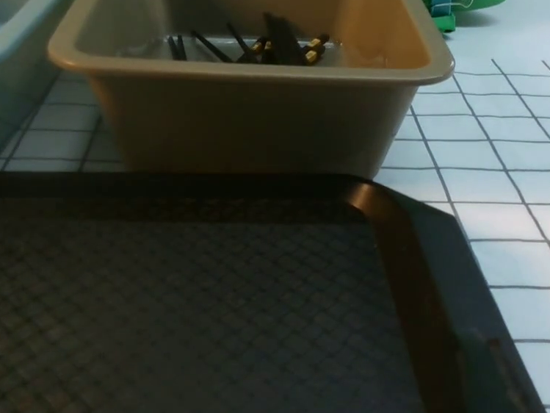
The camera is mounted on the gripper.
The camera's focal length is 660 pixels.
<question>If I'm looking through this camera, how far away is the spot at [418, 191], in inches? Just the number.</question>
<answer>17</answer>
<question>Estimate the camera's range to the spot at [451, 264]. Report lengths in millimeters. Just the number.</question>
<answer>336</answer>
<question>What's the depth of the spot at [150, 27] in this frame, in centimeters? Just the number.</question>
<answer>58</answer>
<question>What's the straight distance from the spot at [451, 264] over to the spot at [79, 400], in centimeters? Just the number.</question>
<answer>19</answer>
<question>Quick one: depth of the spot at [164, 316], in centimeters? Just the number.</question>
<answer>33</answer>
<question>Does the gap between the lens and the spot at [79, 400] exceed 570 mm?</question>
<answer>No.</answer>
